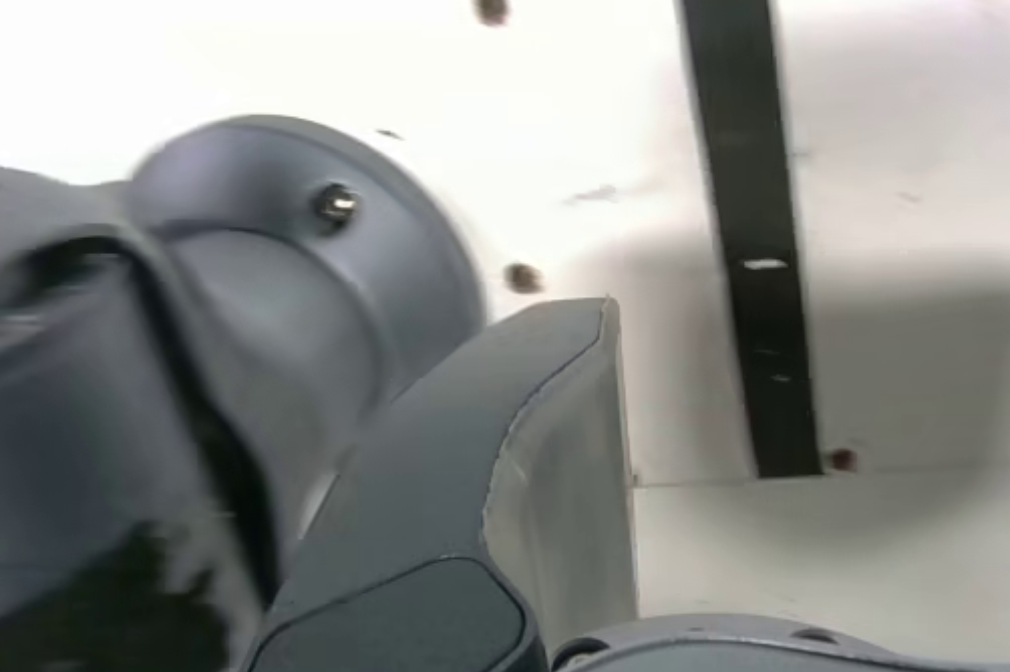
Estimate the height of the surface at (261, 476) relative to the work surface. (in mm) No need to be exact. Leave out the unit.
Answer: 75
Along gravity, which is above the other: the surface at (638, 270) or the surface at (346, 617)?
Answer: surface at (346, 617)
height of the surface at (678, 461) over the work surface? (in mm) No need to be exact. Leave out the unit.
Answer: 0
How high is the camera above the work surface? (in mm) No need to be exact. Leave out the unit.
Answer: 185
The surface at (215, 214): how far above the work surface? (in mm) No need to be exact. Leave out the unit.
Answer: 18
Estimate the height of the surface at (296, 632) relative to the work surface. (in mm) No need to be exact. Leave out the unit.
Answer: 143
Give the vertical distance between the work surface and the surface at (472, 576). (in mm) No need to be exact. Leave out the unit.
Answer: 136
